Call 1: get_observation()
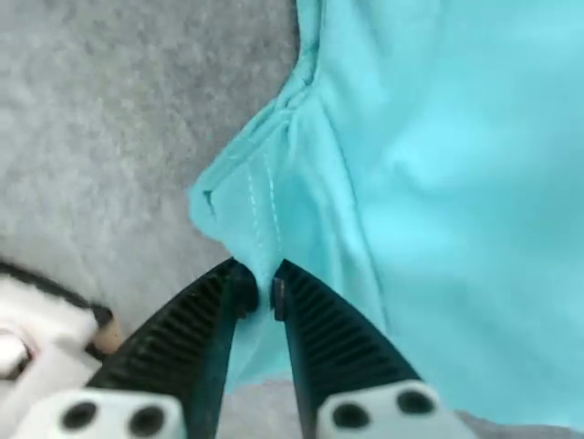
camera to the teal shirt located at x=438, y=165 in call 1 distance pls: Roughly 13.0 centimeters from the viewpoint.
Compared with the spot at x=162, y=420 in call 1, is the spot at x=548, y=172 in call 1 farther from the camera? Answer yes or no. yes
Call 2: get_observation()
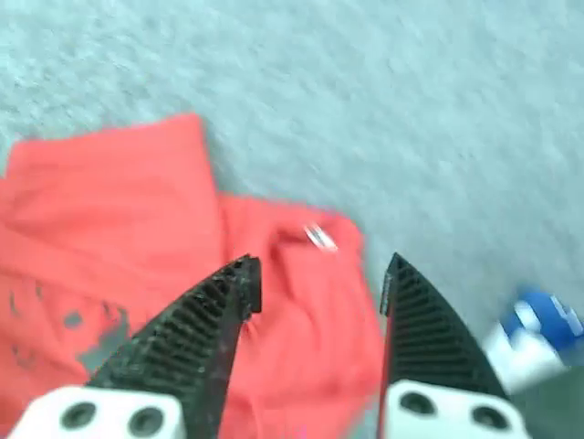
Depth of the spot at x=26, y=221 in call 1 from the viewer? Around 18.6 centimeters.
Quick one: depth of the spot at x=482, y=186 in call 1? It's roughly 13.2 centimeters from the lens.
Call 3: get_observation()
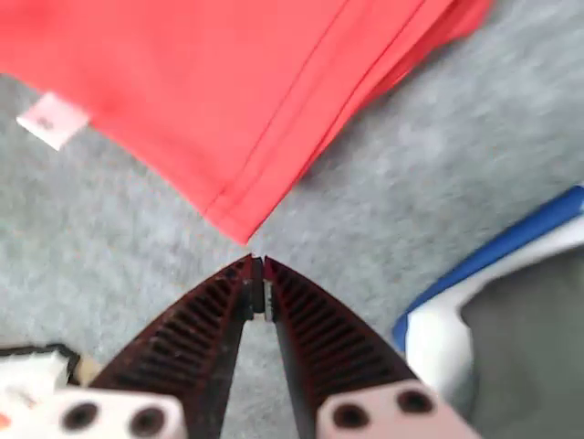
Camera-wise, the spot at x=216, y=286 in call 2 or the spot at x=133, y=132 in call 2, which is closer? The spot at x=216, y=286 in call 2 is nearer.
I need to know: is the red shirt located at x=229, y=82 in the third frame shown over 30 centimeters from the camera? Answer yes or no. no
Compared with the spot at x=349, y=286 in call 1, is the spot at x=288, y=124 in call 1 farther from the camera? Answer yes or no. no
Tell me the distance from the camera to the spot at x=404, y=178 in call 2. It's 26.7 centimeters away.
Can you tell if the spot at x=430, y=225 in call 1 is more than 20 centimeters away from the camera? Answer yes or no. no
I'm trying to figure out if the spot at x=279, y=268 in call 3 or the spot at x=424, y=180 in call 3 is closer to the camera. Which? The spot at x=279, y=268 in call 3 is the nearer one.
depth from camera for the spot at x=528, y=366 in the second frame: About 24.6 centimeters.
